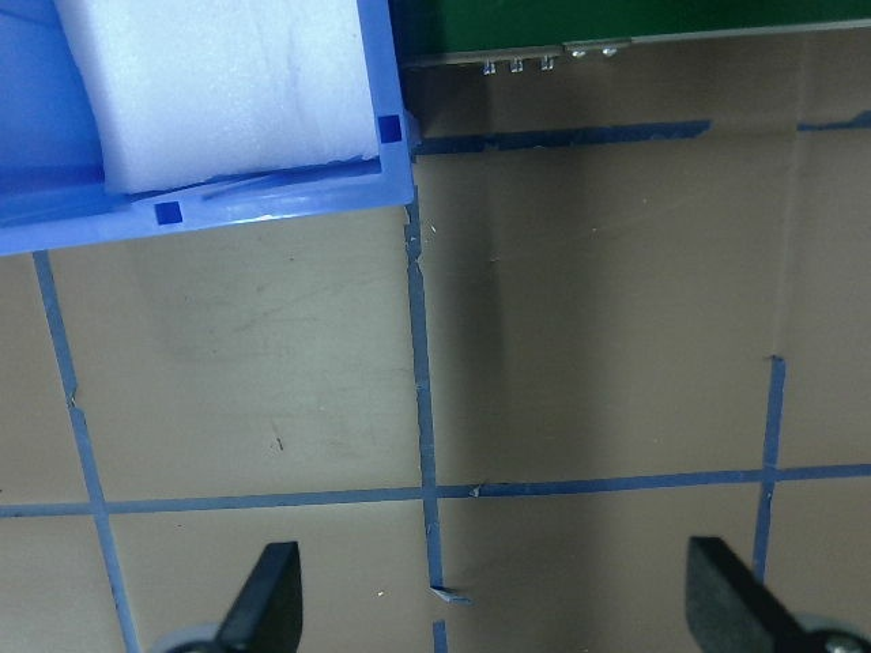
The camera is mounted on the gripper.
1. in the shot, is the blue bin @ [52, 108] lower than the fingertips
No.
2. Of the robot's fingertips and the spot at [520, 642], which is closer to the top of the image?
The robot's fingertips are nearer the top of the image than the spot at [520, 642].
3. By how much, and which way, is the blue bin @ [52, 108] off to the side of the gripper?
Roughly 21.6 centimetres to the left.
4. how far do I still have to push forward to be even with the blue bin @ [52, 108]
18.5 centimetres ahead.
